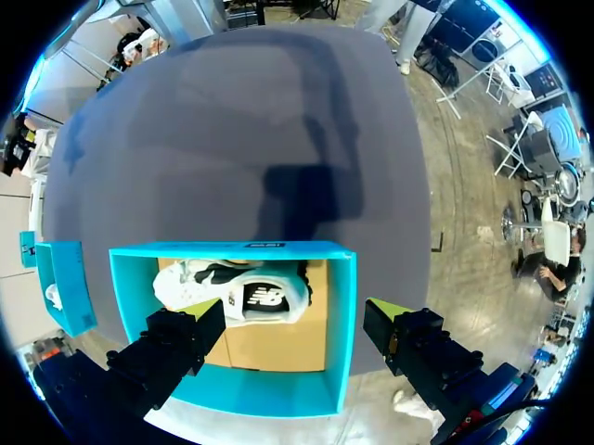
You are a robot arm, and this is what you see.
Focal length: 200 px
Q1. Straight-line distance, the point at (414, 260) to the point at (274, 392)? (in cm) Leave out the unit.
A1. 39

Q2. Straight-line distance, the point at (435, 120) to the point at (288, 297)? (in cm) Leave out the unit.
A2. 177

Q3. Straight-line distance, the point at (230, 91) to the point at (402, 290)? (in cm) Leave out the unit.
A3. 58

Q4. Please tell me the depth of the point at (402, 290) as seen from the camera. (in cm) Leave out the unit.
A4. 36

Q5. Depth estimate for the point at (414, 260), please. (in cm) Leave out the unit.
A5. 36

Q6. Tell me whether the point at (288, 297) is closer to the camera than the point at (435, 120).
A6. yes

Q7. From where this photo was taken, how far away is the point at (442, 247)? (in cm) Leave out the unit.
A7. 116

